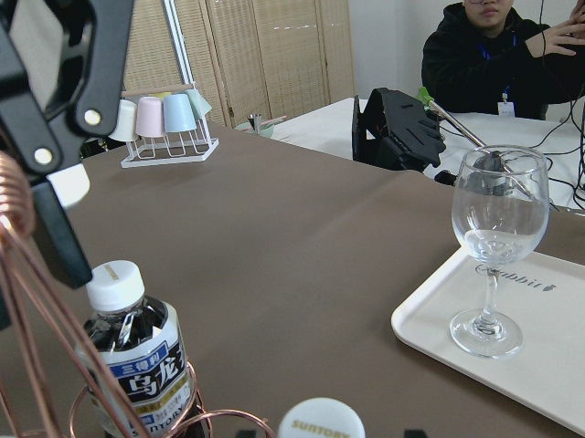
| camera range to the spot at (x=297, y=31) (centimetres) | 223 |
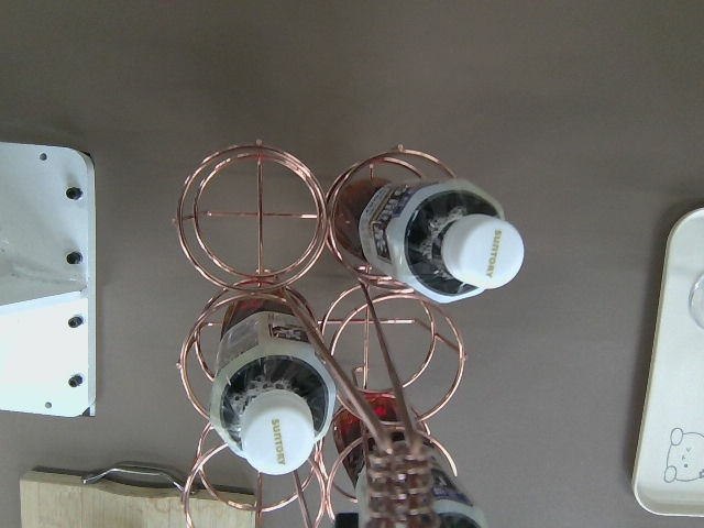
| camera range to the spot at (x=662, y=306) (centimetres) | 48 |
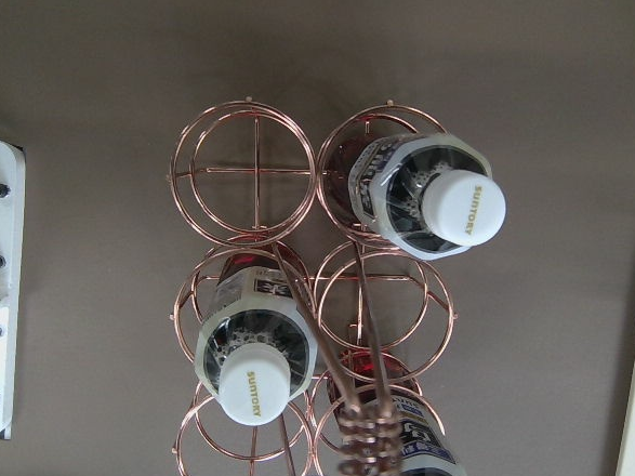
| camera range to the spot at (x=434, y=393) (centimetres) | 44 |
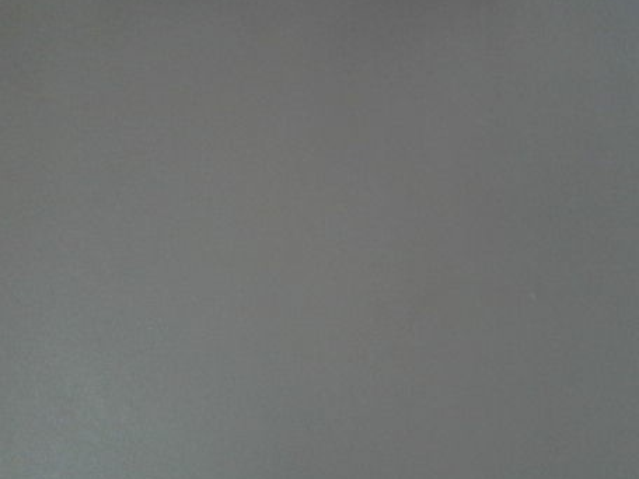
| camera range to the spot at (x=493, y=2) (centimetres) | 36 |
